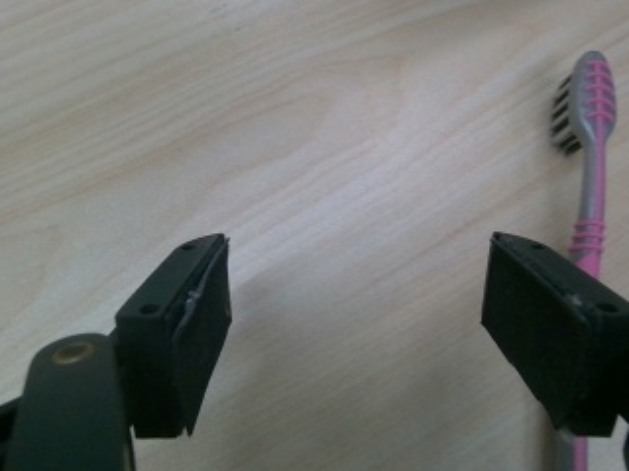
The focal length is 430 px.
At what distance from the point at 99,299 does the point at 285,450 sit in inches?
2.80

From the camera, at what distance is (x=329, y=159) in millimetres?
140

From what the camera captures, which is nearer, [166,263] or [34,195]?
[166,263]

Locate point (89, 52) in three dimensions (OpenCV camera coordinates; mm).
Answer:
(-78, -64, 147)

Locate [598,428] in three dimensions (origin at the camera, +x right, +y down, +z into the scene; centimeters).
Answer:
(4.7, 3.2, 7.0)

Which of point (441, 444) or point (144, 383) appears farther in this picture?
point (441, 444)

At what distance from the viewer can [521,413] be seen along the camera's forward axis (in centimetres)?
12.4

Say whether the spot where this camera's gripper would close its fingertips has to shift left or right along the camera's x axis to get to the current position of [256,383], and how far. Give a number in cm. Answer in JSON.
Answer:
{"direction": "left", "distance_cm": 2.7}

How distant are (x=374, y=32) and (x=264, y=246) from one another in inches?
3.40

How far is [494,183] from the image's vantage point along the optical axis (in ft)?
0.460

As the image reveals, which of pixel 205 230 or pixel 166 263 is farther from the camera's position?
pixel 205 230

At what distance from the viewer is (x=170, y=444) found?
12.1 cm

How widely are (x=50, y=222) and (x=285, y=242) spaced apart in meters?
0.074

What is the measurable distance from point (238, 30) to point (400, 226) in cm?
8.9

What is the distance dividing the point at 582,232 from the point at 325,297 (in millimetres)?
77

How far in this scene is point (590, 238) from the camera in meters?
0.121

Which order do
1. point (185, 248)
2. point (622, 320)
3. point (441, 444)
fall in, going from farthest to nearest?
point (441, 444), point (185, 248), point (622, 320)

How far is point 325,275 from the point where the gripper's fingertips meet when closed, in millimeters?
21

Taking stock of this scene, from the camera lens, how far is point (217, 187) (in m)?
0.137

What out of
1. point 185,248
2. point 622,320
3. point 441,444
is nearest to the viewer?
point 622,320

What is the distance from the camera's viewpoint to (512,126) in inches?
5.71

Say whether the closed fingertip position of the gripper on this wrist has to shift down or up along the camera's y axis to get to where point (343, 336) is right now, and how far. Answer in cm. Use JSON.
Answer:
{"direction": "down", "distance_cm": 2.3}

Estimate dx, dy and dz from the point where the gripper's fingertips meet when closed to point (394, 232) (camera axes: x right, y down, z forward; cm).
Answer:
(1.5, -0.8, 2.2)

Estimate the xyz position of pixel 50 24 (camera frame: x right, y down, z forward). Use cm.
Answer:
(-9.3, -7.4, 14.9)

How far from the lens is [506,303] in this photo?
89 millimetres

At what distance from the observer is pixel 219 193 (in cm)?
13.7

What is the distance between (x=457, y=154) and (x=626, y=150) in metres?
0.059
